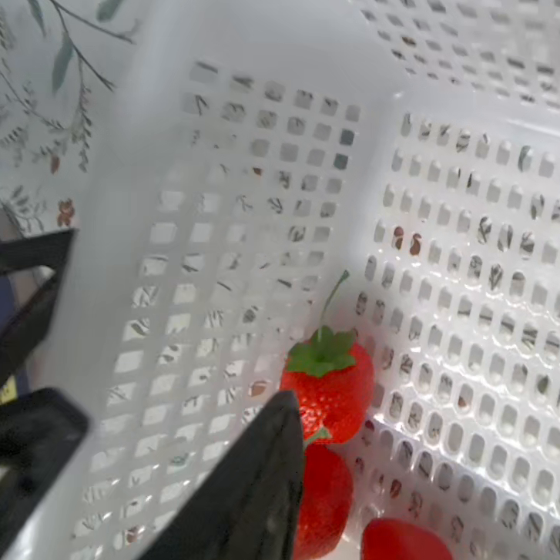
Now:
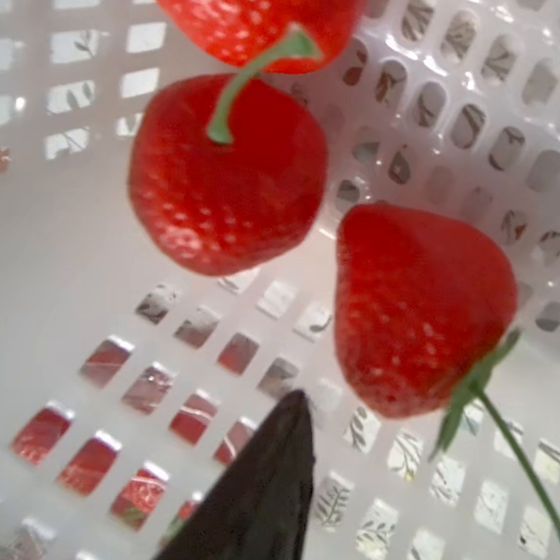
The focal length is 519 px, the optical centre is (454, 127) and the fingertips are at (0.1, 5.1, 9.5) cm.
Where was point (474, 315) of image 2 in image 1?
out of view
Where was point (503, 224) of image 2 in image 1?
[450, 527]
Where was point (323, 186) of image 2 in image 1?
[349, 509]
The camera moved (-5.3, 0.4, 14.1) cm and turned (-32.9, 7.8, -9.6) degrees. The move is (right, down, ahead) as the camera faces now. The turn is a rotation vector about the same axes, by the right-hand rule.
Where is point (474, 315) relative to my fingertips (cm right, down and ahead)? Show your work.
Match in image 1: out of view, so can't triangulate
Estimated depth ≈ 9.8 cm
Right of the camera ≈ 0.4 cm
Down from the camera ≈ 3.3 cm
Offset = (right, down, depth) - fingertips = (0.4, 3.3, 9.8) - (0.1, 5.1, 9.5) = (0.3, -1.8, 0.3) cm
Between the fingers? maybe
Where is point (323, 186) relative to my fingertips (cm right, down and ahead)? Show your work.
Match in image 1: (349, 509)
Lens distortion: small, but non-square pixels can throw off triangulation
Estimated depth ≈ 11.2 cm
Right of the camera = (x - centre x) * depth / focal length = (323 - 454) * 11.2 / 519 = -2.8 cm
Down from the camera = (y - centre y) * depth / focal length = (186 - 127) * 11.2 / 519 = 1.3 cm
Offset = (right, down, depth) - fingertips = (-2.8, 1.3, 11.2) - (0.1, 5.1, 9.5) = (-2.9, -3.8, 1.7) cm
Between the fingers? no
